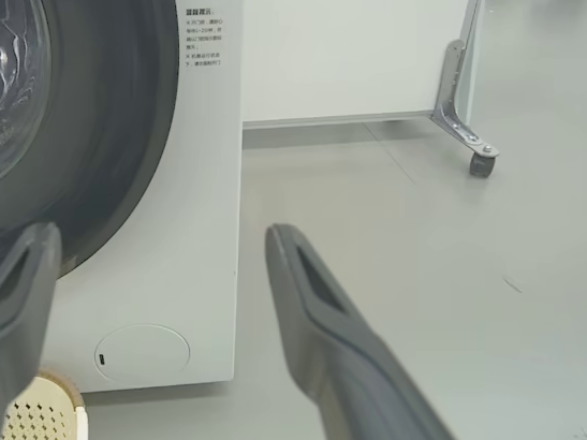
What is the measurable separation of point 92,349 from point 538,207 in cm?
89.0

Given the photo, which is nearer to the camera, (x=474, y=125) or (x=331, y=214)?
(x=331, y=214)

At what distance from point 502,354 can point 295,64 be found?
2.124 feet

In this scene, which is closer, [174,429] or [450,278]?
[174,429]

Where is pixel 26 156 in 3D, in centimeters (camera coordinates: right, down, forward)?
(-21.3, -5.4, 38.8)

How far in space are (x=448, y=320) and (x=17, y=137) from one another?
650 mm

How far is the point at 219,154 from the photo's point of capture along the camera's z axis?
46.3 cm

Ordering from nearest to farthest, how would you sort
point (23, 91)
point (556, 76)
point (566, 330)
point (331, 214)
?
point (23, 91), point (566, 330), point (331, 214), point (556, 76)

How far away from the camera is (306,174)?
1.160m

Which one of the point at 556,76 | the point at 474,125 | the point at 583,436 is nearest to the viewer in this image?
the point at 583,436

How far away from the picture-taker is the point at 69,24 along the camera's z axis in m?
0.337

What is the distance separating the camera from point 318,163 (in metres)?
1.206

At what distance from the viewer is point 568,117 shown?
1.507 m

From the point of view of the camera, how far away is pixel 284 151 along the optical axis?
1250 mm

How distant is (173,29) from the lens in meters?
0.340

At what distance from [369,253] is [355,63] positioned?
0.428 m

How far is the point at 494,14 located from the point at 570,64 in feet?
2.111

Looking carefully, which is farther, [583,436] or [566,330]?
[566,330]

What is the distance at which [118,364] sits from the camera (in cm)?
57.2

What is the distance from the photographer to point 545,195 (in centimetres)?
116.4

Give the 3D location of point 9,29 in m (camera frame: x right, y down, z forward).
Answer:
(-0.229, -0.159, 0.389)

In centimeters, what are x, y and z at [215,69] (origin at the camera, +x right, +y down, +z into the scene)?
(-6.3, -12.1, 42.1)

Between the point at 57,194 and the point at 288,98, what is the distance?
31.85 inches
